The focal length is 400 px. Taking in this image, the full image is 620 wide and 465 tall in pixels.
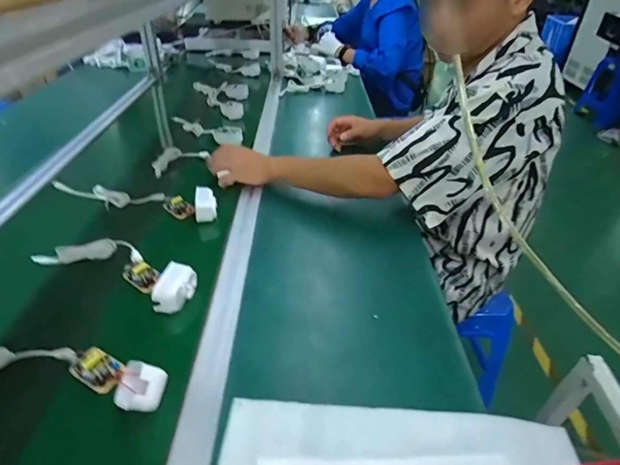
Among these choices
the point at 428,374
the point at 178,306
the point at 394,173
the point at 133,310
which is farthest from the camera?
the point at 394,173

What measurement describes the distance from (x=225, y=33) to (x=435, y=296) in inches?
71.30

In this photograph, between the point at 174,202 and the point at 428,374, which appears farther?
the point at 174,202

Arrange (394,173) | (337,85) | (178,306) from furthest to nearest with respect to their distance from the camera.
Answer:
(337,85)
(394,173)
(178,306)

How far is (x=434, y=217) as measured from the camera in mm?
737

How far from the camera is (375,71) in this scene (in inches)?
67.61

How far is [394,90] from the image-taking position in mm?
2006

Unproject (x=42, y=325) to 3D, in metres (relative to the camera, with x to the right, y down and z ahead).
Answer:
(-0.363, 0.126, 0.551)

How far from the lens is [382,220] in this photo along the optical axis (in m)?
0.710

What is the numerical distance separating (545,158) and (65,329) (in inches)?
32.27

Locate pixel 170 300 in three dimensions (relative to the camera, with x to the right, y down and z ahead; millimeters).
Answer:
(-186, 91, 542)

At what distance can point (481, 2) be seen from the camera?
0.660m

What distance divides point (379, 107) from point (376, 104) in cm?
2.1

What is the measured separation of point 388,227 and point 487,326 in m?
0.438

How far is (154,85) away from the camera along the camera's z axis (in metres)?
1.558

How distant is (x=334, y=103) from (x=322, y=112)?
56mm

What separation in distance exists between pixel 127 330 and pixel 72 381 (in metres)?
0.156

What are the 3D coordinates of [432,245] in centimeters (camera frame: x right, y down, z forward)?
(27.0, 2.8, 88.5)

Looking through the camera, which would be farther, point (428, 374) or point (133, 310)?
point (133, 310)

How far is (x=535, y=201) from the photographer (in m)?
0.765

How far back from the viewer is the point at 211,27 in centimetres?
192.8

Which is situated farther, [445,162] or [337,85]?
[337,85]

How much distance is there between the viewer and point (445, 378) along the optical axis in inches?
19.08
